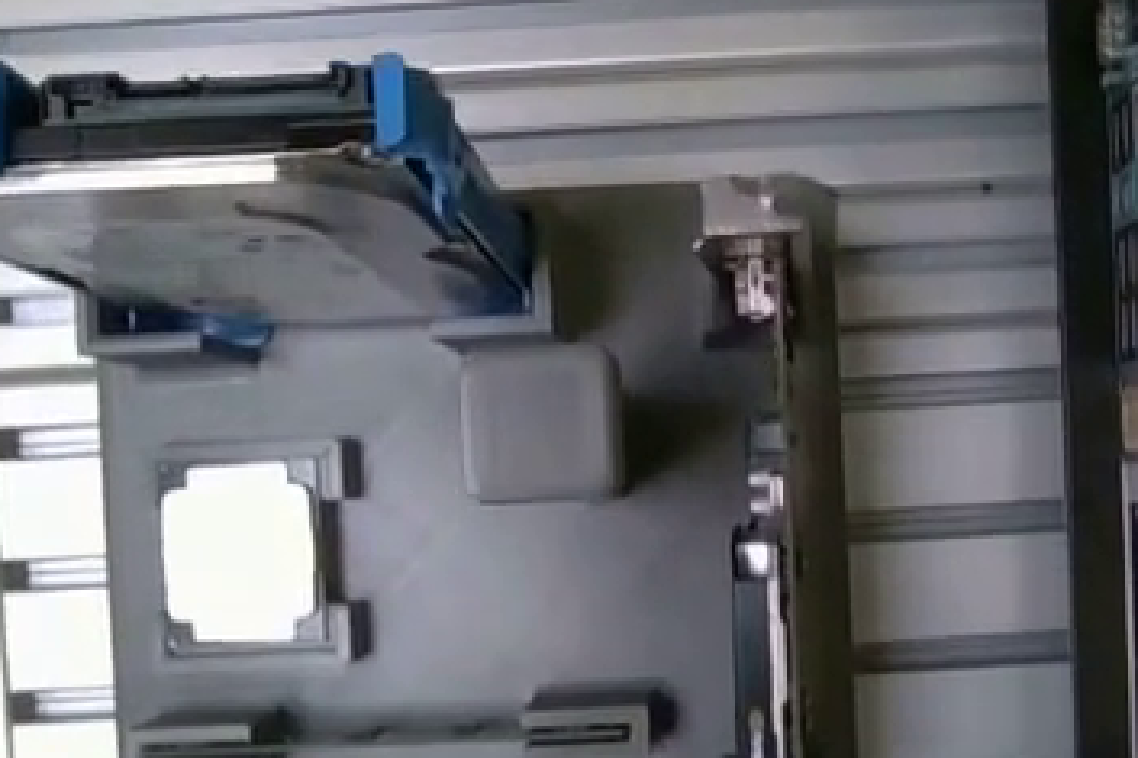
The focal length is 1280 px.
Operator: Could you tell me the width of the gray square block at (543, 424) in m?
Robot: 0.028 meters
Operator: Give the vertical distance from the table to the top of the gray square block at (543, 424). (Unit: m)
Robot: 0.145 meters
